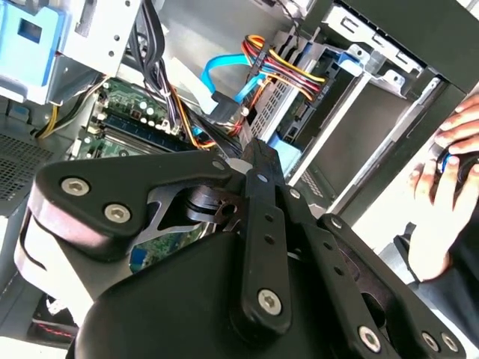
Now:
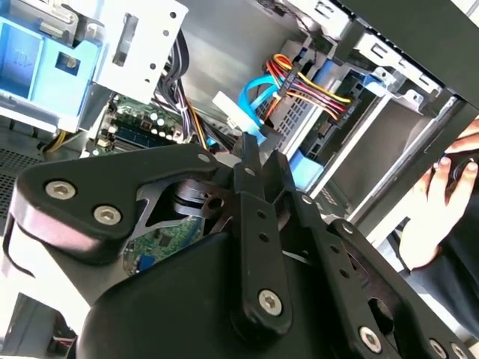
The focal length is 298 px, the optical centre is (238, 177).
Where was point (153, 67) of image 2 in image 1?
[116, 39]
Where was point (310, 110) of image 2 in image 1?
[287, 92]
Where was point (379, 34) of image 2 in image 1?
[349, 7]
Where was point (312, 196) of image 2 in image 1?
[293, 185]
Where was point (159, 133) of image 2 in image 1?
[148, 122]
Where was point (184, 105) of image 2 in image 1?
[167, 90]
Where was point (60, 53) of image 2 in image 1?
[22, 20]
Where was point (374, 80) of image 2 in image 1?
[349, 58]
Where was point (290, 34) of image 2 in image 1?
[281, 26]
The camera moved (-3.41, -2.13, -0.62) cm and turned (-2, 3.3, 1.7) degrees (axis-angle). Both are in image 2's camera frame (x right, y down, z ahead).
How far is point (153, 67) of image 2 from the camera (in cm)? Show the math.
Same point in image 1: (116, 39)
Lens distortion: small
Corrected for the turn = (116, 39) rotated by (2, -3.3, -1.7) degrees = (89, 26)
Shift in x = 89 - 153 = -64 px
Pixels from centre = 89 - 238 = -149 px
Depth = (focal length · move right - pixels from centre · move ahead) / shift = (298 · (-3.41) - (-149) · (-0.62)) / (-64) = (-1016.18 - 92.38) / (-64) = -1108.56 / (-64) = 17.3 cm
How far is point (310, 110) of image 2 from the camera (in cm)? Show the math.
Same point in image 1: (287, 92)
Lens distortion: small
Corrected for the turn = (287, 92) rotated by (2, -3.3, -1.7) degrees = (267, 80)
Shift in x = 267 - 310 = -43 px
Pixels from centre = 267 - 238 = 29 px
Depth = (focal length · move right - pixels from centre · move ahead) / shift = (298 · (-3.41) - 29 · (-0.62)) / (-43) = (-1016.18 - (-17.98)) / (-43) = -998.2 / (-43) = 23.2 cm
